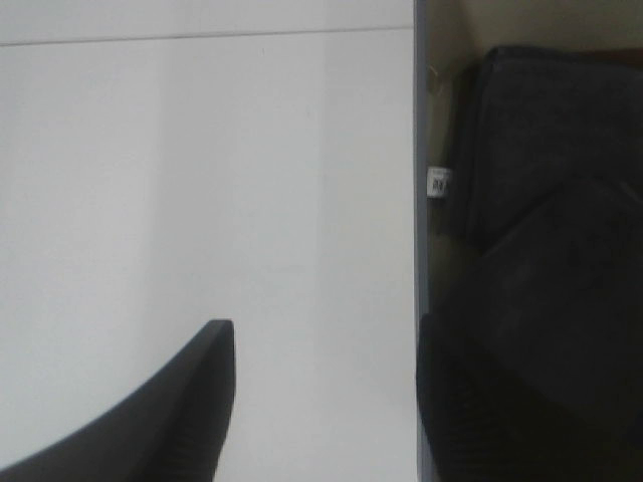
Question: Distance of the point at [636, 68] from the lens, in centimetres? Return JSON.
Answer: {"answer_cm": 40.0}

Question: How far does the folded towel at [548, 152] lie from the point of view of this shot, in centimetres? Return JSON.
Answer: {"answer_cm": 41.3}

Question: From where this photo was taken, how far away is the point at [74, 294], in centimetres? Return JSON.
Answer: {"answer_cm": 46.0}

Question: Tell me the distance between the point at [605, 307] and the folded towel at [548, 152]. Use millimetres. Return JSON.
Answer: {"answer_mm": 130}

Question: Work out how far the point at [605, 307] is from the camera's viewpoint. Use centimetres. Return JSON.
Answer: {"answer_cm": 39.6}

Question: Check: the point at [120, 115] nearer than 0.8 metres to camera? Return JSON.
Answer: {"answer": true}

